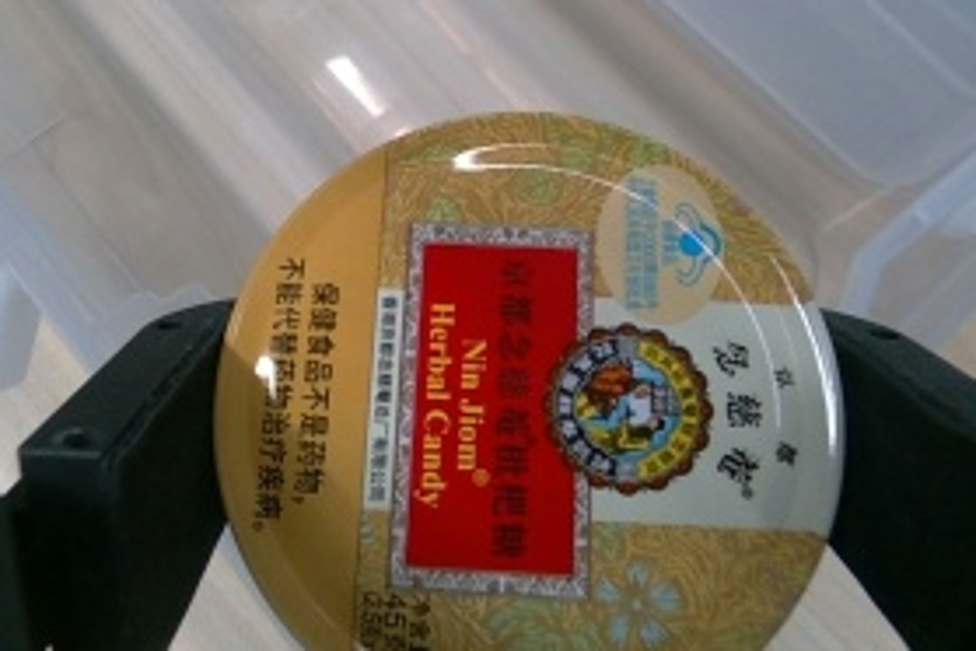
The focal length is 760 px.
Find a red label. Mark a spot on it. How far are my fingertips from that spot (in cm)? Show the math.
Where the fingertips would meet: pixel (496, 334), depth ≈ 11.2 cm
Red label: pixel (491, 488), depth ≈ 7.1 cm
Ahead = object depth - fingertip depth = 7.1 - 11.2 = -4.1 cm
Right of the fingertips ≈ -0.4 cm
Down from the fingertips ≈ 1.2 cm
Total distance = √(ahead² + right² + down²) = √((-4.1)² + (-0.4)² + 1.2²) = 4.3 cm
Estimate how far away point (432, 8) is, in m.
0.28
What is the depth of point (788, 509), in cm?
7.0
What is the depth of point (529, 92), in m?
0.27
